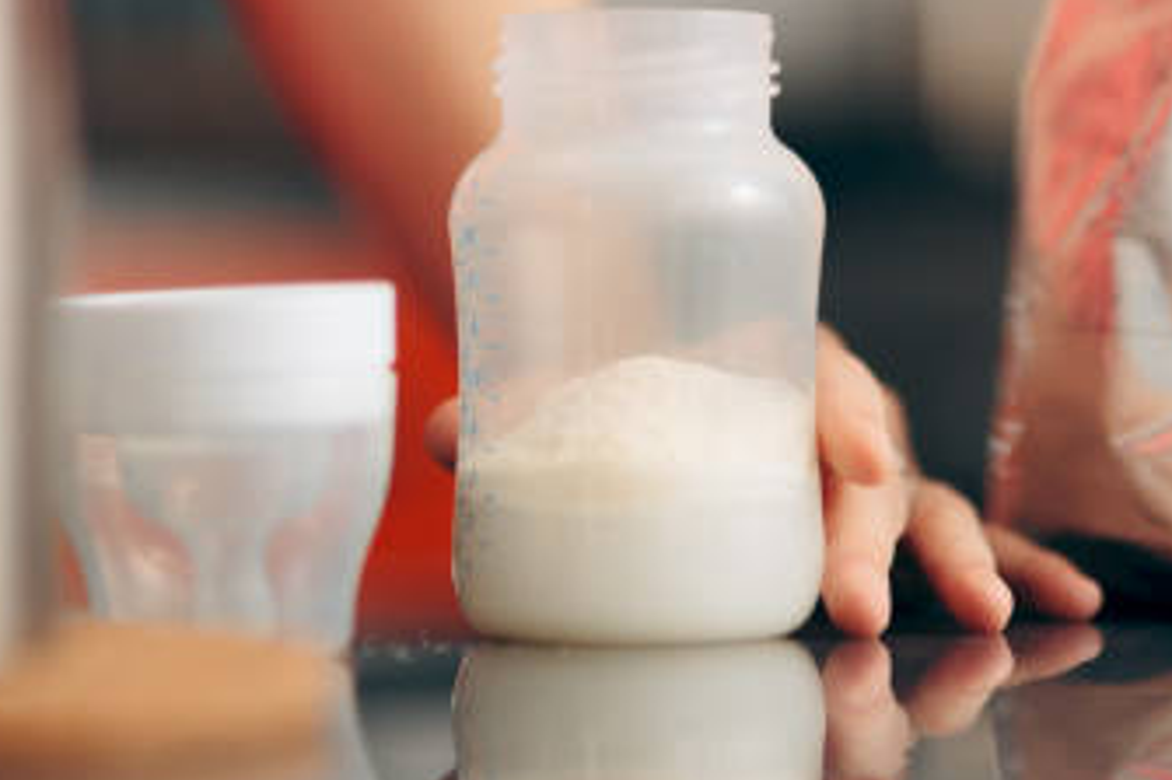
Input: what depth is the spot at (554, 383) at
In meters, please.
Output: 0.748
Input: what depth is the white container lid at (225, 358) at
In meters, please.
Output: 0.696
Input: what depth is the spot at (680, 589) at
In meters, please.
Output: 0.724
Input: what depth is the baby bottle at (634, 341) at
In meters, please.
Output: 0.750
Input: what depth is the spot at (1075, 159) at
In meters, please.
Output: 0.830
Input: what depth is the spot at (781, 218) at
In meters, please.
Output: 0.758
